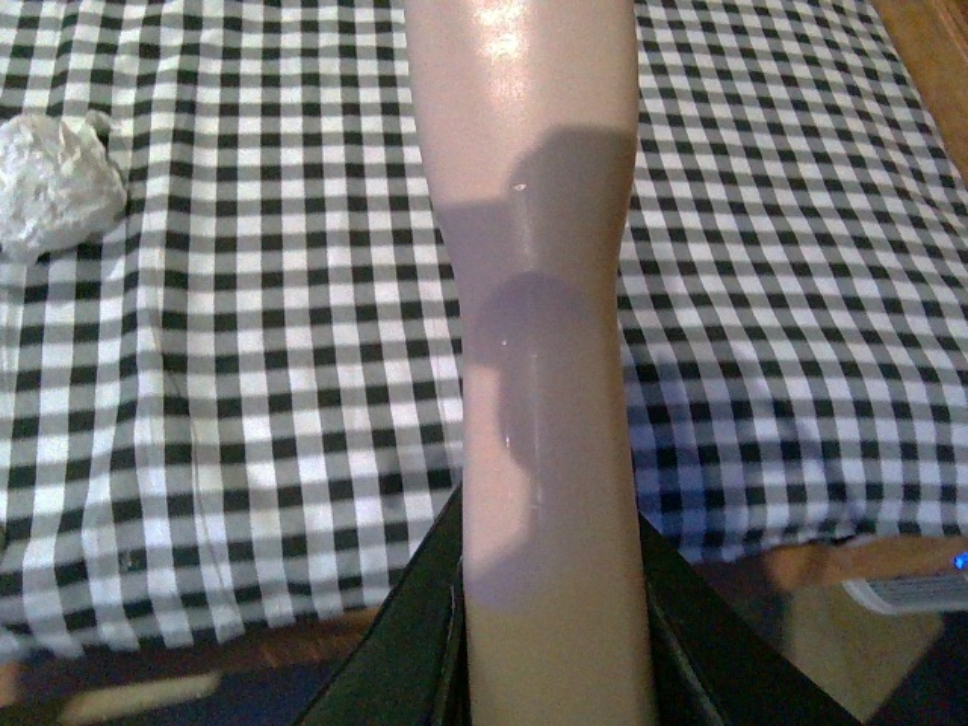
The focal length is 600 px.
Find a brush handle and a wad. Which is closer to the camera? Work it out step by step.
Brush handle: pixel (528, 301), depth ≈ 8.0 cm
Wad: pixel (53, 177), depth ≈ 25.1 cm
Comparison: 8.0 < 25.1
Answer: brush handle
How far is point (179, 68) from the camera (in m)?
0.311
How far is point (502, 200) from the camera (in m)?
0.085
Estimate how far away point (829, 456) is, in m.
0.290
